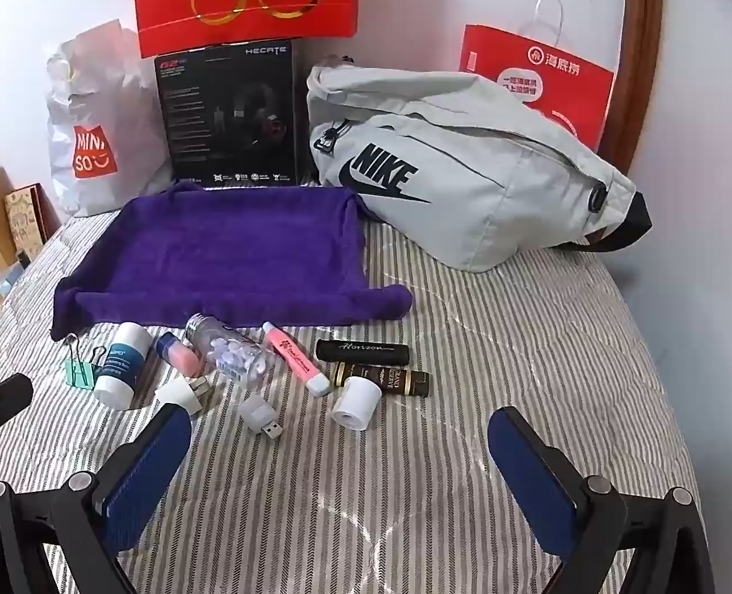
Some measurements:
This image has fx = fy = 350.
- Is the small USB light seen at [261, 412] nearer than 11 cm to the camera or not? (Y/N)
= N
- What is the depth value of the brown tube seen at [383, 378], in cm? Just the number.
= 28
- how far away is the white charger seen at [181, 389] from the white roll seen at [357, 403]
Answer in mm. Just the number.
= 137
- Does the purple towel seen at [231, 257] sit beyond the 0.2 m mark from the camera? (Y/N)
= Y
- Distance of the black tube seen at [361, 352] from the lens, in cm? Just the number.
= 29
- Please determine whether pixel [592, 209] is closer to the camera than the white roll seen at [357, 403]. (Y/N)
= N
